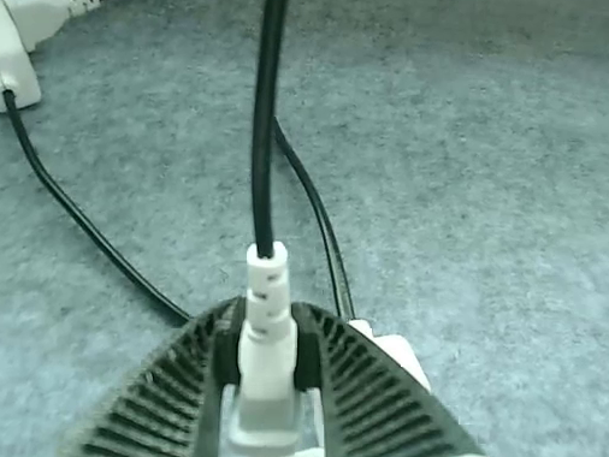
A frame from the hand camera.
farther item, the white two-prong plug at pixel (x=262, y=377) vs pixel (x=506, y=387): pixel (x=506, y=387)
measured distance the white two-prong plug at pixel (x=262, y=377) to pixel (x=346, y=226): 10 cm
farthest of pixel (x=488, y=165) and pixel (x=41, y=183): pixel (x=488, y=165)
